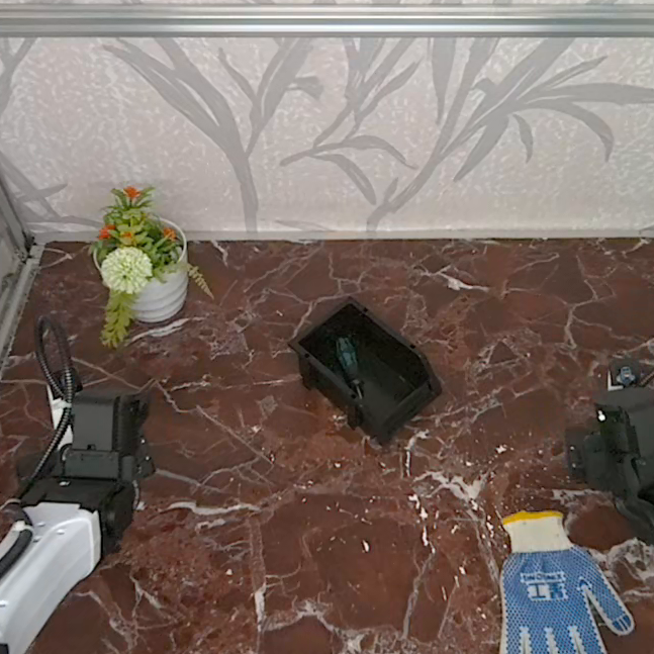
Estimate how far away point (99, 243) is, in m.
1.024
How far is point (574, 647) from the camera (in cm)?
82.7
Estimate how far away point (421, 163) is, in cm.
118.0
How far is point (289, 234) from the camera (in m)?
1.279
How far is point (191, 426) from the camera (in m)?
1.017
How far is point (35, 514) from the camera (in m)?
0.605
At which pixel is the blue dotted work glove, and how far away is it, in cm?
(553, 593), 86.1 cm
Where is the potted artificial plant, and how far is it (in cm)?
(138, 256), 99.0 cm
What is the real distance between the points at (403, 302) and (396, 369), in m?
0.149
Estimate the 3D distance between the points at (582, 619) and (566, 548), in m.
0.080
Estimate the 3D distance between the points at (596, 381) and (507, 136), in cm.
39.0
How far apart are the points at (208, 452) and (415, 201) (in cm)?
53.0
